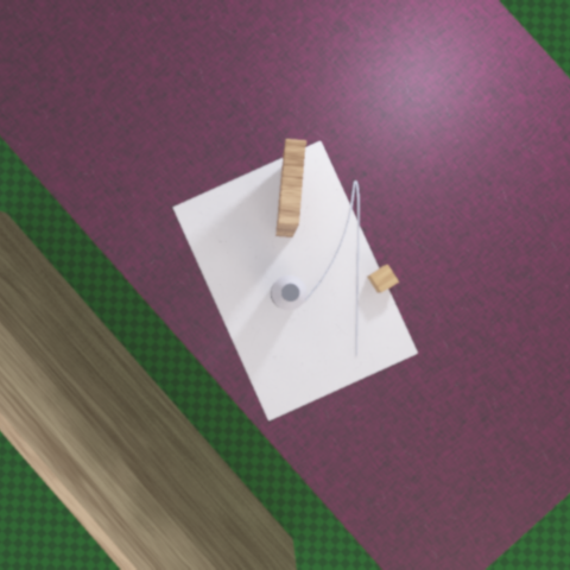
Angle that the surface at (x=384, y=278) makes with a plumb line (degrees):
90
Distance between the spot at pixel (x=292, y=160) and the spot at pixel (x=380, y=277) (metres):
0.292
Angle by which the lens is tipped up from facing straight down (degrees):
3
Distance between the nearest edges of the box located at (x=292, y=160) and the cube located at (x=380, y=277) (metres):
0.163
